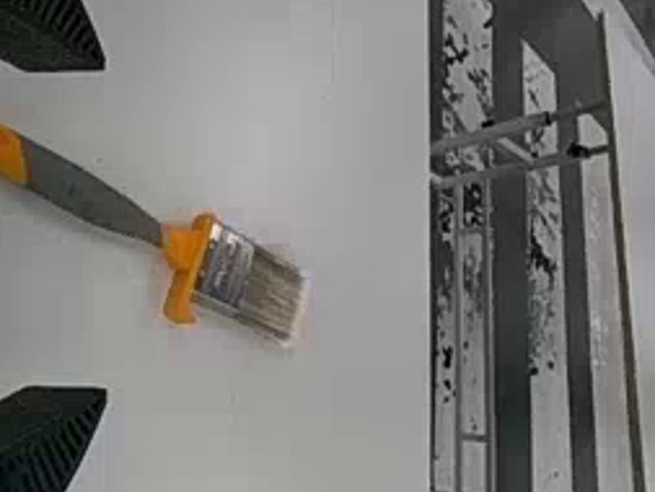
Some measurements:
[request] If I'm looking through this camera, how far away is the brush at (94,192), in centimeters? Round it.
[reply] Maybe 28 cm.
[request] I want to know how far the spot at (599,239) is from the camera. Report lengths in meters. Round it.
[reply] About 3.27 m.
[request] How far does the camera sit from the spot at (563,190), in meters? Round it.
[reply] 2.96 m from the camera.
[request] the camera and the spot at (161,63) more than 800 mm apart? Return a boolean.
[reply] False
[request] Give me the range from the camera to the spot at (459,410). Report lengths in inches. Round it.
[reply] Around 76 in.
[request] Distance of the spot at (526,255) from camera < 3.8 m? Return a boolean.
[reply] True
